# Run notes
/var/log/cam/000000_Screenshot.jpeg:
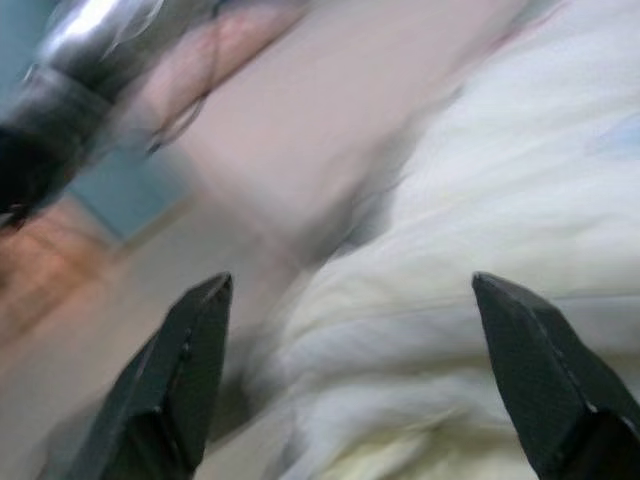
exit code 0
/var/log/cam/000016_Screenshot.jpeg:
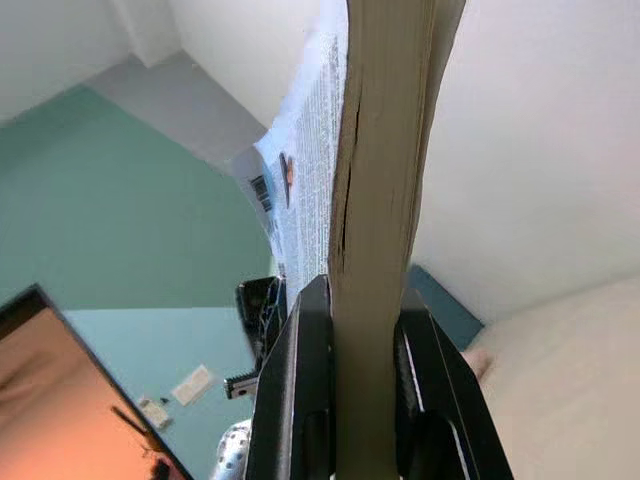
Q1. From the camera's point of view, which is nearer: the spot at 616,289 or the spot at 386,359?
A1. The spot at 386,359 is the nearer one.

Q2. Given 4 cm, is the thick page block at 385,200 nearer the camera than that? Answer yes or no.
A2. No.

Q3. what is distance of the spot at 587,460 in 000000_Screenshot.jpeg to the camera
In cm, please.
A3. That's 7.0 cm.

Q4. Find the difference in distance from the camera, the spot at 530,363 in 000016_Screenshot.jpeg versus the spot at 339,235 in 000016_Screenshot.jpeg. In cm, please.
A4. It's 77.6 cm deeper.

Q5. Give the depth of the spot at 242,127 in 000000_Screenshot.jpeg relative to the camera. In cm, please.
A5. Roughly 88.6 cm from the viewpoint.

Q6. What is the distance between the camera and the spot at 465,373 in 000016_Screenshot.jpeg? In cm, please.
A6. Looks like 6.8 cm.

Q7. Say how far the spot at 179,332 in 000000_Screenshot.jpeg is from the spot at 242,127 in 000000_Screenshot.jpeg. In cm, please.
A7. approx 85.6 cm

